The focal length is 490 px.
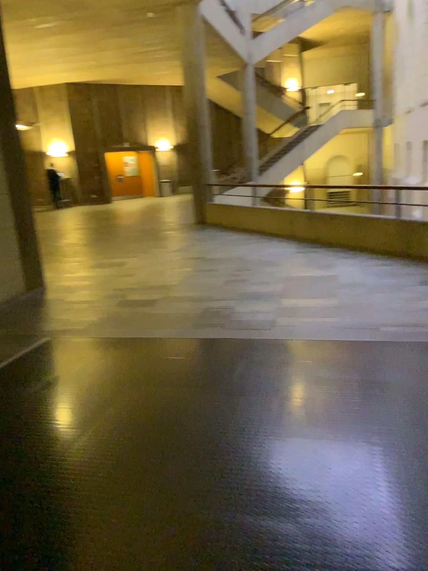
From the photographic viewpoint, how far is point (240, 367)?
3462mm

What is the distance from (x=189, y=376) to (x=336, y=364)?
3.34ft

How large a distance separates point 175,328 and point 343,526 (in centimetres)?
285

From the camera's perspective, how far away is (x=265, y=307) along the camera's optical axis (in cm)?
488

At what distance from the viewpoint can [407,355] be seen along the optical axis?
11.4 feet

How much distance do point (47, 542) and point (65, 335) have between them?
2.81 metres

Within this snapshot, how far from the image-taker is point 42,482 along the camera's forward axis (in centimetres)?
220

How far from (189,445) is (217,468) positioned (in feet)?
0.82

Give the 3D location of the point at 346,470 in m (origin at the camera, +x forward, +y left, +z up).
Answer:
(2.15, -0.58, -0.81)

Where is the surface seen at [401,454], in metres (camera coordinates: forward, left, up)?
(2.25, -0.86, -0.78)

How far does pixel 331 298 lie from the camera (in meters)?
4.97

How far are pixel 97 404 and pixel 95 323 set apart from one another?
1872mm

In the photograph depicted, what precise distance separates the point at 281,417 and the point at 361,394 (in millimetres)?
556

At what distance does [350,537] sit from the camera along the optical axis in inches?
69.0

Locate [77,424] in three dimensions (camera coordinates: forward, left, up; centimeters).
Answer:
(270, 76, -77)

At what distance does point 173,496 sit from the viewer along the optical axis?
2.05 metres

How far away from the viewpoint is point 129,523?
6.21ft

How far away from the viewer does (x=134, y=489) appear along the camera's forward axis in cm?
211

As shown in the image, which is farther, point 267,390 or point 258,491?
point 267,390
